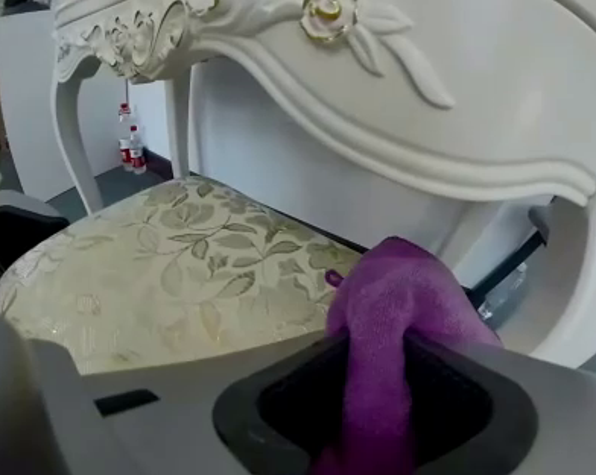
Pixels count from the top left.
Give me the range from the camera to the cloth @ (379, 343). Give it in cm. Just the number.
9.1
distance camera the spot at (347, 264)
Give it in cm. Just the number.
16.9
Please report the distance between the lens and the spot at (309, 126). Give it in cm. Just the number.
10.9
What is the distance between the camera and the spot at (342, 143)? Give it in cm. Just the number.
10.1
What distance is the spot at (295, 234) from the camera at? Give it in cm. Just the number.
19.2
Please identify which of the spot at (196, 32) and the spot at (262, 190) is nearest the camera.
spot at (196, 32)
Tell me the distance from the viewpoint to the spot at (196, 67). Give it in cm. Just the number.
66.9
